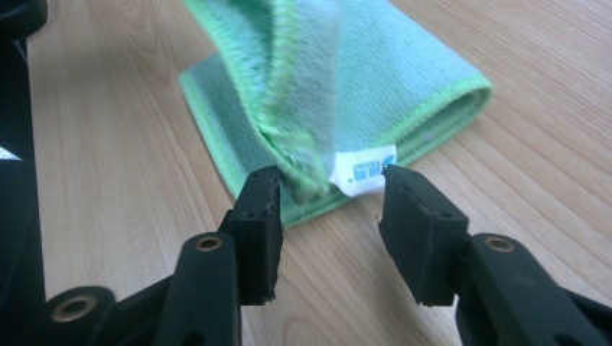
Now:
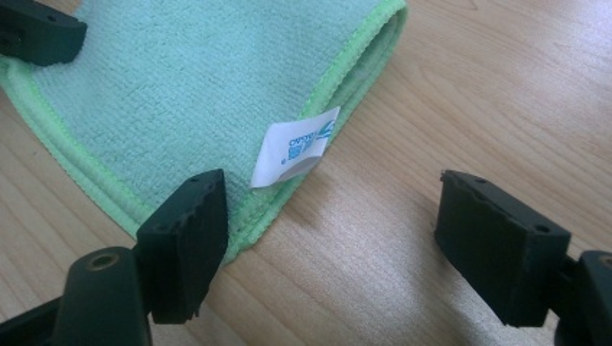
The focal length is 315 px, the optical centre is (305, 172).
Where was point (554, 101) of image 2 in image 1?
out of view
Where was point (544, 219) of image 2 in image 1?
on the gripper
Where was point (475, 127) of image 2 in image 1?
out of view
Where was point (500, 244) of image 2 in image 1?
on the gripper
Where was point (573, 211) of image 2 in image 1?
out of view
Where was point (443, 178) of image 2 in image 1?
on the gripper
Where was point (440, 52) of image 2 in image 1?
out of view
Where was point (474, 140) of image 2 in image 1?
out of view
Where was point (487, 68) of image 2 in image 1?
out of view
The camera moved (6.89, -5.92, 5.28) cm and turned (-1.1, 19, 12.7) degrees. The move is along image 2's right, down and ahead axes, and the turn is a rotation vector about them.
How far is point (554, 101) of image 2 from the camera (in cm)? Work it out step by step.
Match in image 1: out of view, so can't triangulate
Depth by eye: about 12.5 cm
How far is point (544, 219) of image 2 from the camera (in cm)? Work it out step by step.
Match in image 1: it moves with the camera, so can't triangulate
Depth by eye: about 6.3 cm
